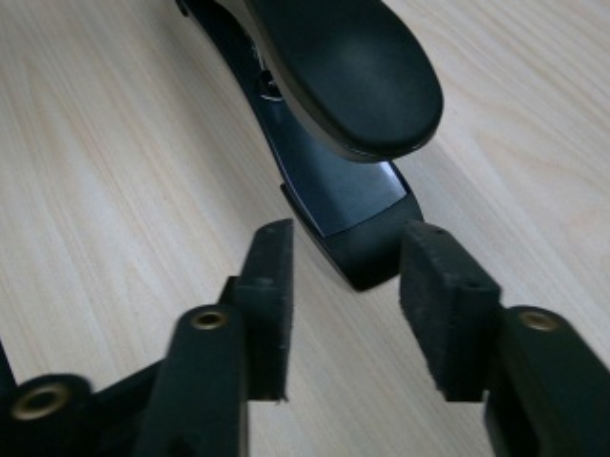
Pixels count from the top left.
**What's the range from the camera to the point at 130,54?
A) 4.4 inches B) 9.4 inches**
B

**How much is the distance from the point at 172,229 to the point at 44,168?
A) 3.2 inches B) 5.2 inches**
A

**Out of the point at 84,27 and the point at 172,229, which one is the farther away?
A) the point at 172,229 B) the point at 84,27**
B

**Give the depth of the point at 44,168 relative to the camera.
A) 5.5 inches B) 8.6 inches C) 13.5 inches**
B

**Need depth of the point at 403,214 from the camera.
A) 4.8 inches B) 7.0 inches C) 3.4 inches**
B

